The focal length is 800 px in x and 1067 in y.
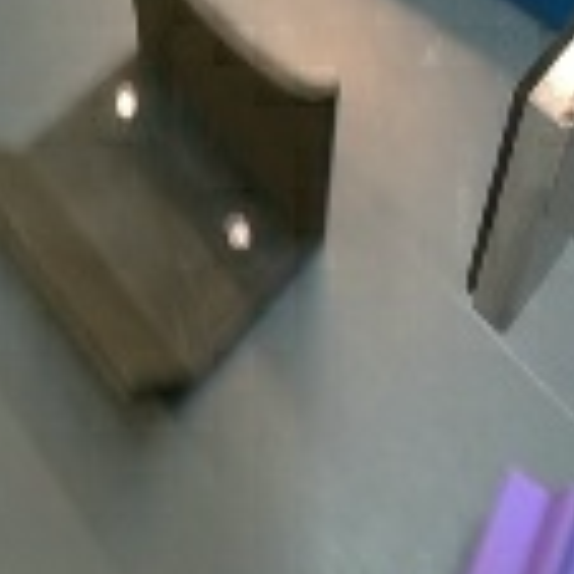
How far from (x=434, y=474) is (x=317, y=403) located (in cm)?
4.9

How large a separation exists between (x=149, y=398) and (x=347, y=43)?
172mm

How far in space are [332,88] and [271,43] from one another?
0.381 ft

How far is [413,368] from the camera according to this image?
32.4 centimetres

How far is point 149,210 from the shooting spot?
1.123ft

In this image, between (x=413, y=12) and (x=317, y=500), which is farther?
(x=413, y=12)

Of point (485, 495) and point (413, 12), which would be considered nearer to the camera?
point (485, 495)

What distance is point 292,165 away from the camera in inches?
12.71

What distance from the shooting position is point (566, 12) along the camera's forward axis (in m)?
0.39

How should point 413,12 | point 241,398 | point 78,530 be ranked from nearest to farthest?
1. point 78,530
2. point 241,398
3. point 413,12

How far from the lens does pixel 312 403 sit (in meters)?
0.32

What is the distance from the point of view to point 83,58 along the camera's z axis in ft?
1.27

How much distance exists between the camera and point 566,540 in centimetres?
25.7

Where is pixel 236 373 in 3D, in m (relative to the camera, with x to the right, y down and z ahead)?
(-0.020, 0.026, 0.321)

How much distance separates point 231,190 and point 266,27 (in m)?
0.09

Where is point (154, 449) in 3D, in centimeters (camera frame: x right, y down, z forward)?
(-5.1, 4.7, 30.7)

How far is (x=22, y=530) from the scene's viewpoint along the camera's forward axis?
0.29 m

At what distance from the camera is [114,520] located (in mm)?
295

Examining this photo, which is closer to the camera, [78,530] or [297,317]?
[78,530]

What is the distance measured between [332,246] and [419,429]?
72mm

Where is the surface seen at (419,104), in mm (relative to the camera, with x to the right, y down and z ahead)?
(64, -67, 380)

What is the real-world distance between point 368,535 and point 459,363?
6.8 centimetres

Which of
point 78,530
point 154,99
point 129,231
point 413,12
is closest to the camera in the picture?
point 78,530
